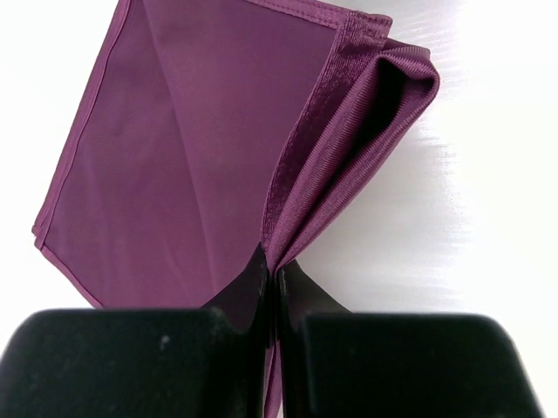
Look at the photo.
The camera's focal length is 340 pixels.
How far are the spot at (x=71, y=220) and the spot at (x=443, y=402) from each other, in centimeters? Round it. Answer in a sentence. The distance separating the spot at (x=71, y=220) and the spot at (x=443, y=402) is roughly 29 cm.
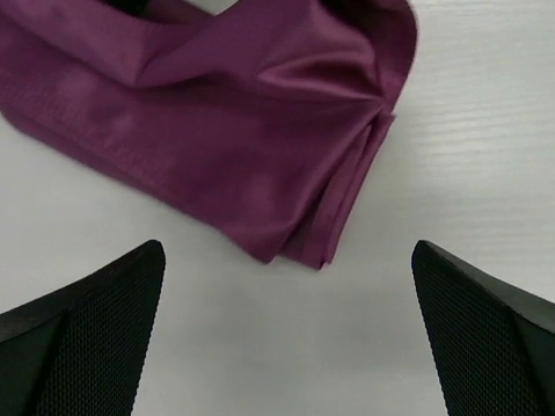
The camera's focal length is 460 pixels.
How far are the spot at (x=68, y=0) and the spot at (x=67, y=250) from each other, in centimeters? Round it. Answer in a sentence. The distance separating the spot at (x=68, y=0) and the spot at (x=67, y=250) is roughly 12 cm.
